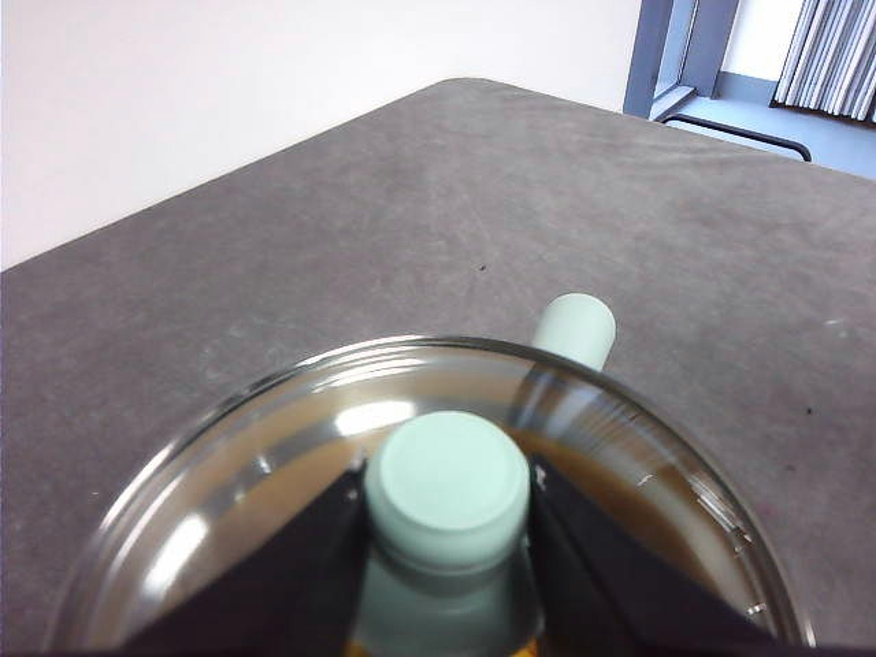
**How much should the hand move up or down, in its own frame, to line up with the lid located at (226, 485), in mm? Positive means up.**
-26

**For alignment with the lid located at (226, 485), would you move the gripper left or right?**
left

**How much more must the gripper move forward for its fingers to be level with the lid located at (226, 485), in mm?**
35

